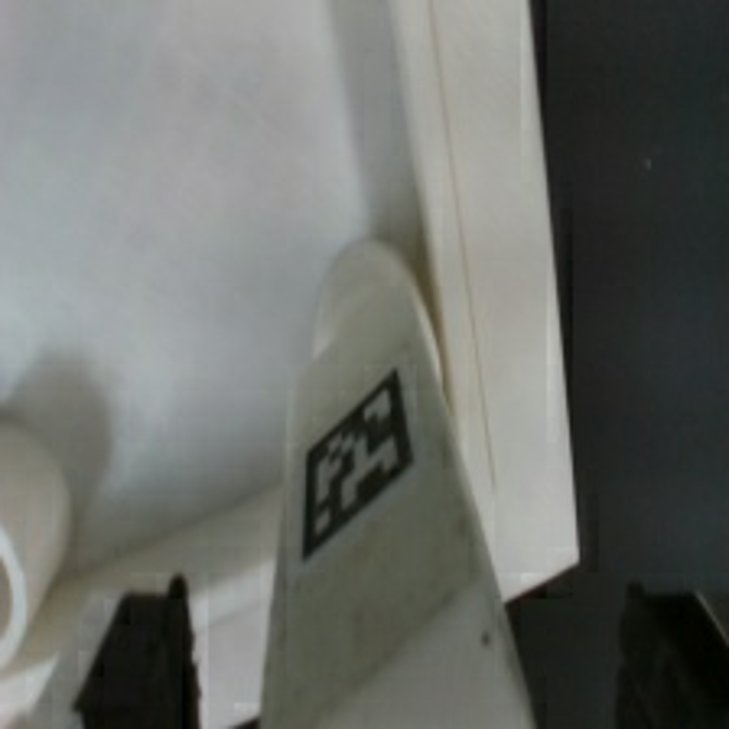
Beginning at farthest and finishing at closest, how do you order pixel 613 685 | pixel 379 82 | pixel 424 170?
1. pixel 613 685
2. pixel 379 82
3. pixel 424 170

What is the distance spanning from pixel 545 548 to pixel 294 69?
10.2 centimetres

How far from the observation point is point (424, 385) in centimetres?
9.1

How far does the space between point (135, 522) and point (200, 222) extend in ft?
0.199

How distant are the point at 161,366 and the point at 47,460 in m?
0.039

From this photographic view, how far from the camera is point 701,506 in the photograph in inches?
6.98

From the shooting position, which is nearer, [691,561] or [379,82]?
[379,82]

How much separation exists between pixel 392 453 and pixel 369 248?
6.7 cm

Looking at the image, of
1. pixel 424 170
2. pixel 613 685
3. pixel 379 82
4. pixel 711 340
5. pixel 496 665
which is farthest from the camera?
pixel 613 685

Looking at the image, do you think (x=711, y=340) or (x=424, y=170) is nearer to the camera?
(x=424, y=170)

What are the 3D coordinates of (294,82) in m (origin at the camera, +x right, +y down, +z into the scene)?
(-0.021, -0.043, 0.141)

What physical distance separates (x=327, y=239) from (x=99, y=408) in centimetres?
7.6

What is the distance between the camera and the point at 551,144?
0.490 ft

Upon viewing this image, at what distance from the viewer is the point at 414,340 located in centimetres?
10.2

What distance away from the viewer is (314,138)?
0.145m

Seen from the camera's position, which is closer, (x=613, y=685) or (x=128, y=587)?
(x=128, y=587)

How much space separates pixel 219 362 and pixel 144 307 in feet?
0.076

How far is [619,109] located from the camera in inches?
5.85

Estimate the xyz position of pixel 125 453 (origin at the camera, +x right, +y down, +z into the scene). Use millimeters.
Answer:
(-76, 17, 161)

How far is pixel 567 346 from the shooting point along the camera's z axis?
0.162m

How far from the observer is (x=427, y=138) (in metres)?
0.120

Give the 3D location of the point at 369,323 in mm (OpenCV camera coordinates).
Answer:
(0, -5, 117)

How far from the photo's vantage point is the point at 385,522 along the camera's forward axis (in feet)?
0.248
